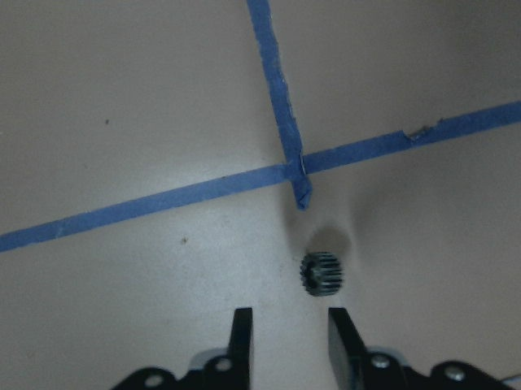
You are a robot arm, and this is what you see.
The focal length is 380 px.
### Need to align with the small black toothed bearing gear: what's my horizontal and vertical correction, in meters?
You'd go 0.018 meters to the right and 0.015 meters up.

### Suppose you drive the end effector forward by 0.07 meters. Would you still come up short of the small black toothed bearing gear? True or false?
false

